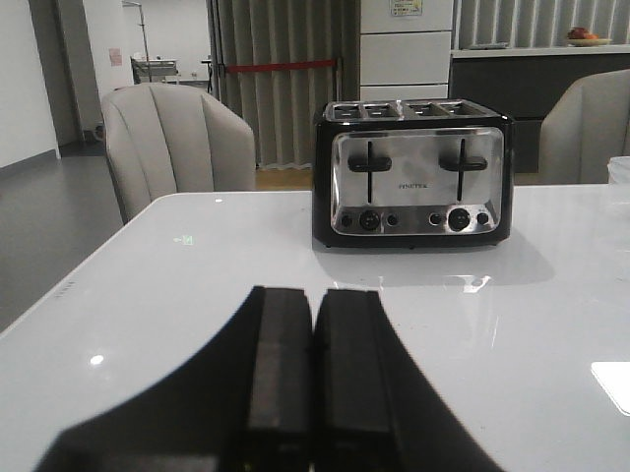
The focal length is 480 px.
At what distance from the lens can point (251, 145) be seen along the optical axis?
1.635 m

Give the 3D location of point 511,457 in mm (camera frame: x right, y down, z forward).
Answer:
(129, 161, 322)

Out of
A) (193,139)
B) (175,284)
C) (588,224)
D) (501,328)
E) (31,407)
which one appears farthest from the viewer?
(193,139)

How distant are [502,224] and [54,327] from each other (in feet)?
1.748

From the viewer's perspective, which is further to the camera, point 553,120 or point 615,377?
point 553,120

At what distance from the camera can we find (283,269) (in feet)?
1.979

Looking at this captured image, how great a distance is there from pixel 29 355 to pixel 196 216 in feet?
1.263

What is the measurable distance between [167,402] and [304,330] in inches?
1.39

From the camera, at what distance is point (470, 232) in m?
0.623

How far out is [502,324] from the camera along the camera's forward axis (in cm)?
47.3

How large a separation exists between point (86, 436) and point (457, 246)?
616 mm

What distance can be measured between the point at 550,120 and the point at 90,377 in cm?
163.1

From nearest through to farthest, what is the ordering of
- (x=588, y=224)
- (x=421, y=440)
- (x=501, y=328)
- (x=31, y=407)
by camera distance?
1. (x=421, y=440)
2. (x=31, y=407)
3. (x=501, y=328)
4. (x=588, y=224)

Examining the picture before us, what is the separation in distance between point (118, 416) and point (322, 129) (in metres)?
0.558

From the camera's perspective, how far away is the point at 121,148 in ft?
4.590

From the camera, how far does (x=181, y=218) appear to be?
0.798 meters

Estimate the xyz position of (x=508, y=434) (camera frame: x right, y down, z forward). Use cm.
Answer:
(13.5, 15.5, 34.2)

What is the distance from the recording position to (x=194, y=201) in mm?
888

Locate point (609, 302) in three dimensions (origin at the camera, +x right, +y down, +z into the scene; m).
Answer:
(0.307, 0.092, 0.508)

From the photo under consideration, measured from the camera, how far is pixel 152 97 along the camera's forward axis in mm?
1531

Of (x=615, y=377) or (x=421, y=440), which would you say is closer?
(x=421, y=440)

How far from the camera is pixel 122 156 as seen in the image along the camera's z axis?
139.7 cm

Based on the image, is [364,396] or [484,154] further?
[484,154]
